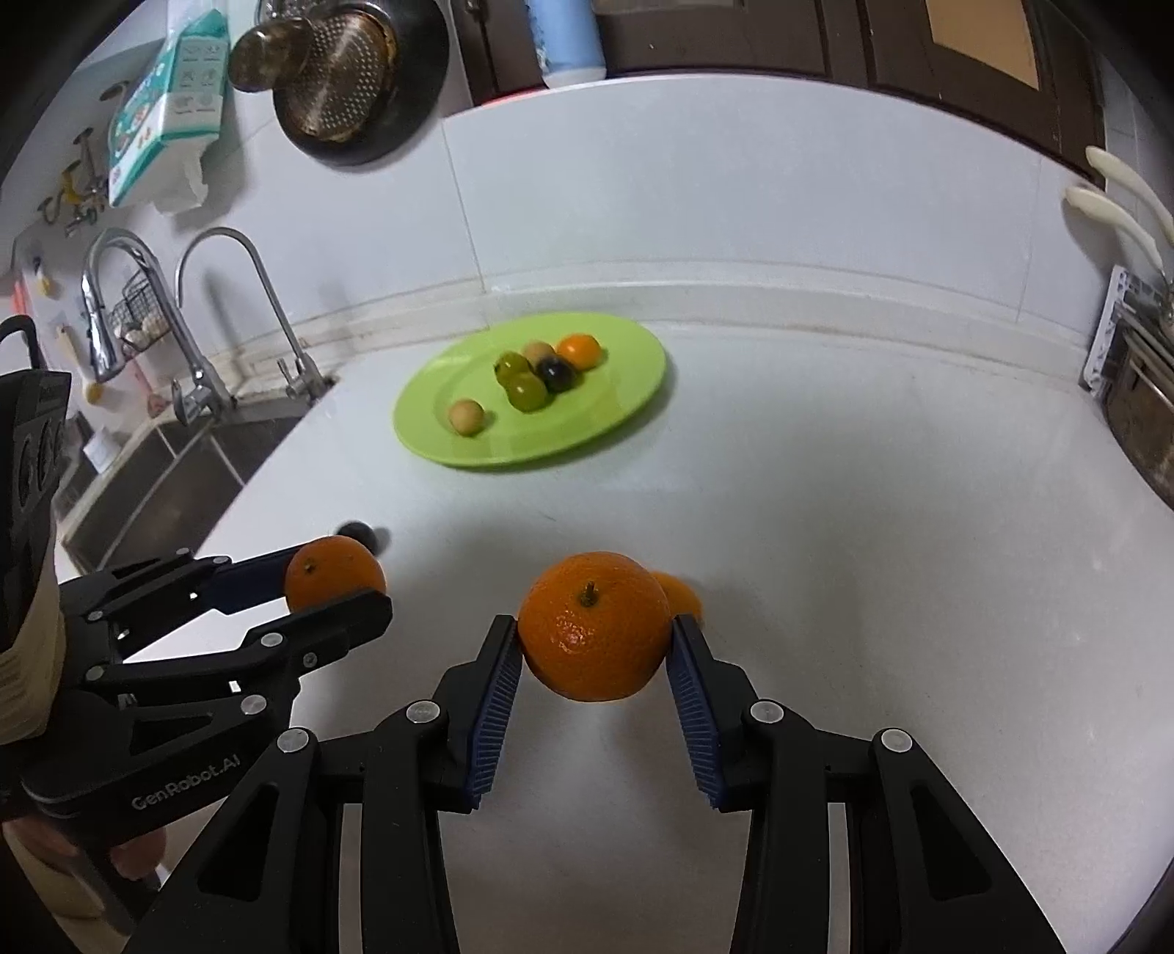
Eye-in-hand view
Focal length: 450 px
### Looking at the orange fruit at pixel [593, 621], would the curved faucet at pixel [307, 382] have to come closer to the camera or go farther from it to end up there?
closer

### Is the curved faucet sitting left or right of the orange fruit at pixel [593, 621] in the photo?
left

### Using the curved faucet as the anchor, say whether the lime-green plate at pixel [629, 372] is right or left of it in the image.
right

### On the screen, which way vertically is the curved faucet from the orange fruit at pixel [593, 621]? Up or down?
up

